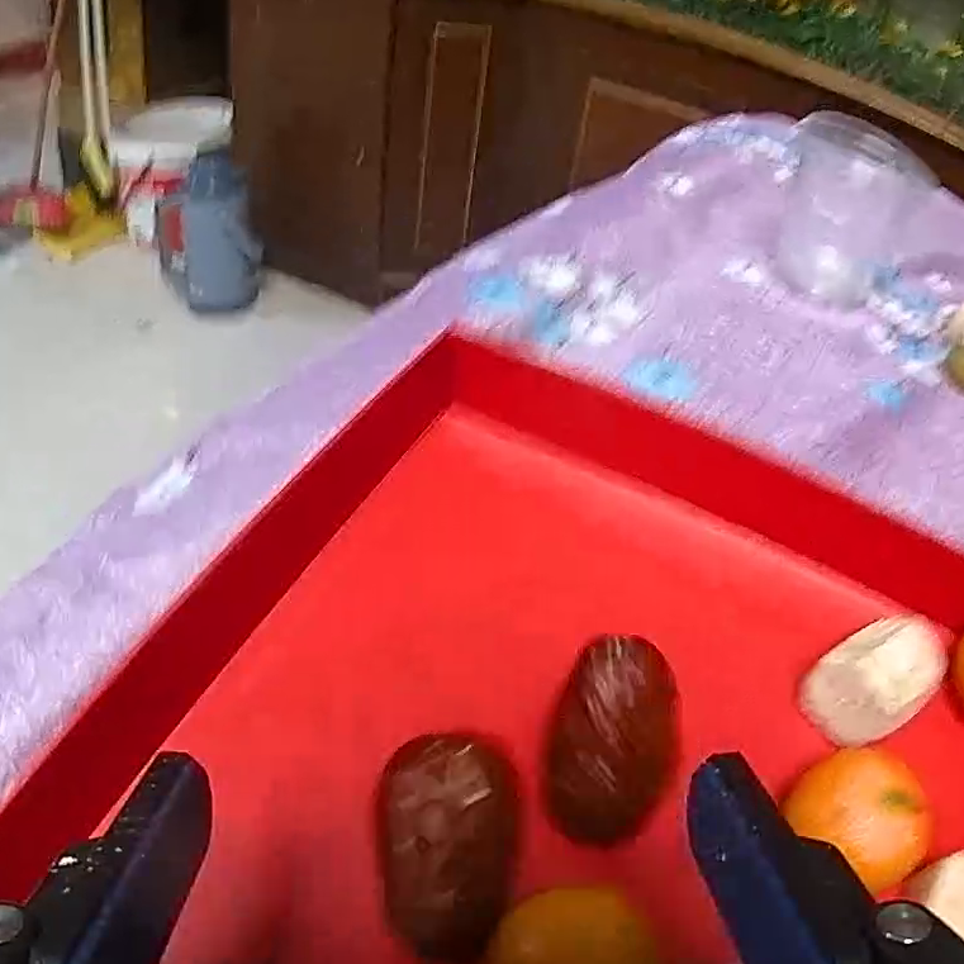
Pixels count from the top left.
1. Viewing this photo upside down, on which side of the wrinkled brown date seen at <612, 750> does the tangerine seen at <858, 801> appear: right or left?
left
2. If every pixel's x is replaced by image width minus x, does the wrinkled brown date then sit to the left or right of the tangerine seen at <858, 801>?
right
